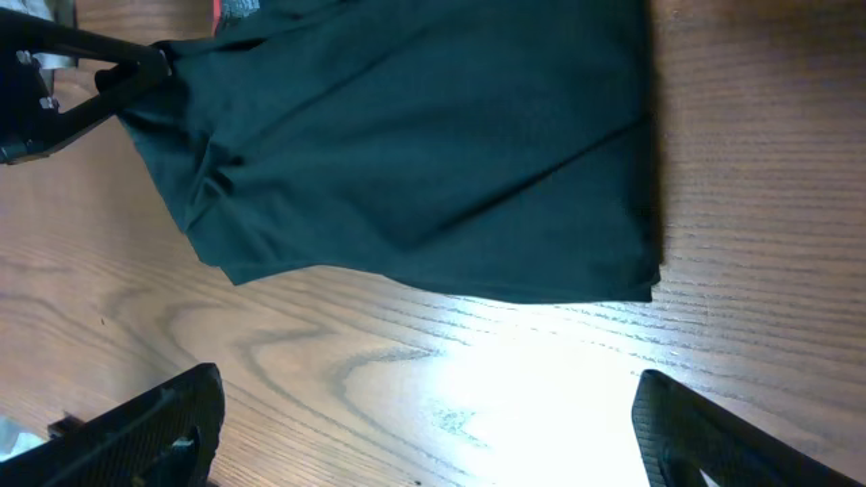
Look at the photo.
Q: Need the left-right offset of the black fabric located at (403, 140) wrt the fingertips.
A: 1.5 cm to the left
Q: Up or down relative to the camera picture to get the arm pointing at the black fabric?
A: up
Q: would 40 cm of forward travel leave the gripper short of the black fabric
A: no
